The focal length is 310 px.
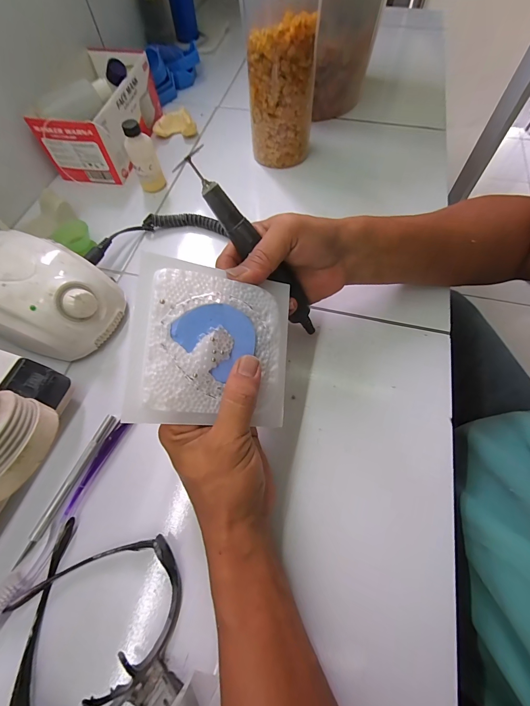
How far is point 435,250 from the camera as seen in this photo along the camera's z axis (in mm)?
315

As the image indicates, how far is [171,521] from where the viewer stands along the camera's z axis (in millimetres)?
269

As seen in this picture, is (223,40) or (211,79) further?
(223,40)

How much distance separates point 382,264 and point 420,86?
49.6 cm

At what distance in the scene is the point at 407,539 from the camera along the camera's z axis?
0.26 meters

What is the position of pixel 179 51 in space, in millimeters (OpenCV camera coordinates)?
(-157, -553, 566)

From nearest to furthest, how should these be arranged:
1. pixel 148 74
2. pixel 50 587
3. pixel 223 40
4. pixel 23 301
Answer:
pixel 50 587 < pixel 23 301 < pixel 148 74 < pixel 223 40

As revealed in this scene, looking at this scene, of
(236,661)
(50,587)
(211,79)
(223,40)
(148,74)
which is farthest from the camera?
(223,40)

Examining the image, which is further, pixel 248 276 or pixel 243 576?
pixel 248 276

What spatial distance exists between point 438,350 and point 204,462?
0.887 ft

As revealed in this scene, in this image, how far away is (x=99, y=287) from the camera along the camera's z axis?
0.33 m

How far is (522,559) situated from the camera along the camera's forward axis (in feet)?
0.69

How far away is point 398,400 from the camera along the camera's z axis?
310 mm

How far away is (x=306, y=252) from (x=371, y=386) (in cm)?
15.2

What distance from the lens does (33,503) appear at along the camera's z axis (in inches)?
10.86

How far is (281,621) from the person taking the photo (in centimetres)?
19.9

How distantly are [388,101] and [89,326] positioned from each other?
0.63 m

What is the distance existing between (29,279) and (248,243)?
0.706ft

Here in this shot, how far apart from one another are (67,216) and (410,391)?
487 millimetres

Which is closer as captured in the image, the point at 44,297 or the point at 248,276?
the point at 248,276

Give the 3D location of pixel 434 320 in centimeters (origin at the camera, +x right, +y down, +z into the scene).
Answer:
(19.3, -3.7, 35.2)

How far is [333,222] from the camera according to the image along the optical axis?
0.28 meters

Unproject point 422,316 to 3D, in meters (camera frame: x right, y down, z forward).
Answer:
(0.181, -0.041, 0.354)
